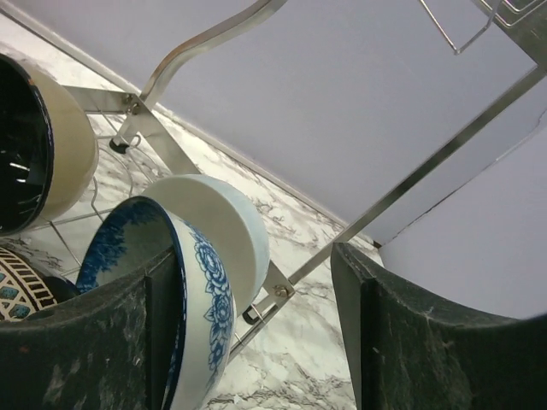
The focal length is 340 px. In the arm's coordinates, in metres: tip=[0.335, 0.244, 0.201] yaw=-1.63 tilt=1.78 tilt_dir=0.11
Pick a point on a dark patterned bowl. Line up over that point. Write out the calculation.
Dark patterned bowl: pixel (31, 289)
Going straight down, the gripper lands at: (103, 407)
Gap right in the image ~ -0.071 m
Gap up in the image ~ -0.024 m (measured in the arm's xy plane; from this camera angle, the point appears above the landing spot)
Image right, in the arm's axes = (cos(yaw), sin(yaw)) = (cos(-1.63), sin(-1.63)) = (-0.059, -0.998)
Image up, in the arm's axes = (-sin(yaw), cos(yaw)) = (0.998, -0.059)
Move = gap right * image right + gap up * image up = -0.071 * (-0.059, -0.998) + (-0.024) * (0.998, -0.059) = (-0.020, 0.072) m
New position = tip + move = (0.335, 0.244) + (-0.020, 0.072) = (0.315, 0.316) m
Length of the move = sqrt((-0.020)**2 + 0.072**2) = 0.075 m
Lined up before the move (within 0.02 m)? 0.075 >= 0.02, so no
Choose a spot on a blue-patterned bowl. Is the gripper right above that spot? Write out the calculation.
Blue-patterned bowl: pixel (139, 230)
Going straight down, the gripper lands at: (103, 407)
Gap right in the image ~ -0.043 m (measured in the arm's xy plane; from this camera angle, the point appears right of the landing spot)
Gap up in the image ~ 0.039 m
Image right, in the arm's axes = (cos(yaw), sin(yaw)) = (cos(-1.63), sin(-1.63)) = (-0.059, -0.998)
Image up, in the arm's axes = (-sin(yaw), cos(yaw)) = (0.998, -0.059)
Move = gap right * image right + gap up * image up = -0.043 * (-0.059, -0.998) + 0.039 * (0.998, -0.059) = (0.041, 0.041) m
New position = tip + move = (0.335, 0.244) + (0.041, 0.041) = (0.376, 0.285) m
Length of the move = sqrt(0.041**2 + 0.041**2) = 0.058 m
Lined up (within 0.02 m)? 0.058 >= 0.02, so no
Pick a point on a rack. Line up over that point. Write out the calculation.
Rack: pixel (132, 108)
Going straight down, the gripper lands at: (103, 407)
Gap right in the image ~ -0.104 m (measured in the arm's xy plane; from this camera angle, the point appears right of the landing spot)
Gap up in the image ~ 0.261 m
Image right, in the arm's axes = (cos(yaw), sin(yaw)) = (cos(-1.63), sin(-1.63)) = (-0.059, -0.998)
Image up, in the arm's axes = (-sin(yaw), cos(yaw)) = (0.998, -0.059)
Move = gap right * image right + gap up * image up = -0.104 * (-0.059, -0.998) + 0.261 * (0.998, -0.059) = (0.267, 0.088) m
New position = tip + move = (0.335, 0.244) + (0.267, 0.088) = (0.602, 0.332) m
Length of the move = sqrt(0.267**2 + 0.088**2) = 0.281 m
Lined up before the move (within 0.02 m)? 0.281 >= 0.02, so no
